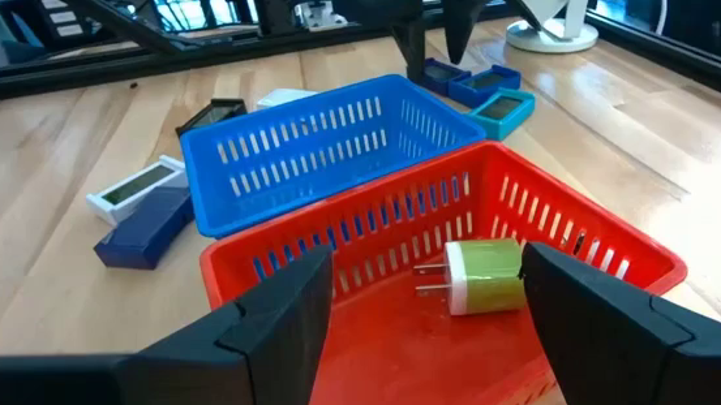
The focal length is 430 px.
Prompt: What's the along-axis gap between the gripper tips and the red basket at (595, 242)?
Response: About 6.8cm.

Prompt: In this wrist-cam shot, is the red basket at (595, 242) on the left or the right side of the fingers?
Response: Right.

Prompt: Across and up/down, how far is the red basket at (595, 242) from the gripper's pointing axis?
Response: 7.4cm to the right, 2.6cm down.

